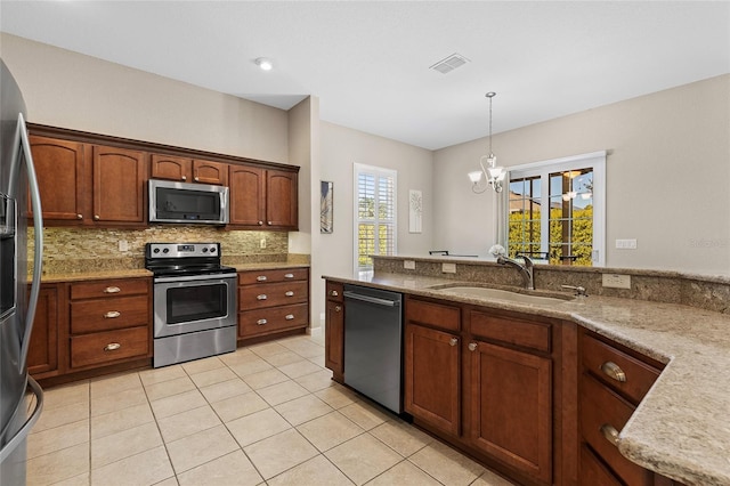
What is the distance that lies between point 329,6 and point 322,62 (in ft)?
2.84

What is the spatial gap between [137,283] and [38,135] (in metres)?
1.48

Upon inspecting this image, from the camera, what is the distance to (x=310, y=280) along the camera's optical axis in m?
4.34

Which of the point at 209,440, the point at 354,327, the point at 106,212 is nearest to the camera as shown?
the point at 209,440

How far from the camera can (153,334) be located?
323cm

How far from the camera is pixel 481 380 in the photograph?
1.80m

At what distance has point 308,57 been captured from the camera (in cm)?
339

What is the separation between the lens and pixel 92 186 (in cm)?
315

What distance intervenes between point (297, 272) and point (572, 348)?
10.7 ft

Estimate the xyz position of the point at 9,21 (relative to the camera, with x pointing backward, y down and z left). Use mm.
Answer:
(-2812, -1847, 2959)

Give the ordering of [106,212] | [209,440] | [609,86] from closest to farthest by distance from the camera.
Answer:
1. [209,440]
2. [106,212]
3. [609,86]

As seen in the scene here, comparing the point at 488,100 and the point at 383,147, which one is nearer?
the point at 488,100

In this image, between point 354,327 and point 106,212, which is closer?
point 354,327

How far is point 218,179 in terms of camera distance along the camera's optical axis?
3.90 meters

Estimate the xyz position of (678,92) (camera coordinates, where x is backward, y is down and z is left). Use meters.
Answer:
(-3.91, -1.74, -3.63)

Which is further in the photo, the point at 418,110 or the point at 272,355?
the point at 418,110

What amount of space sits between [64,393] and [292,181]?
3057 millimetres

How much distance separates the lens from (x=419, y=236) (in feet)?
21.5

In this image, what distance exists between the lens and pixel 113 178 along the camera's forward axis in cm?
326

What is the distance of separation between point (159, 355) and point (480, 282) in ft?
10.0

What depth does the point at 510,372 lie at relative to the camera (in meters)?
1.69

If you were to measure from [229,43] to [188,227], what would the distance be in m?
2.03

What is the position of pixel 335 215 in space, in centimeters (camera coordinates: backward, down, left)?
(-527, -44, 45)
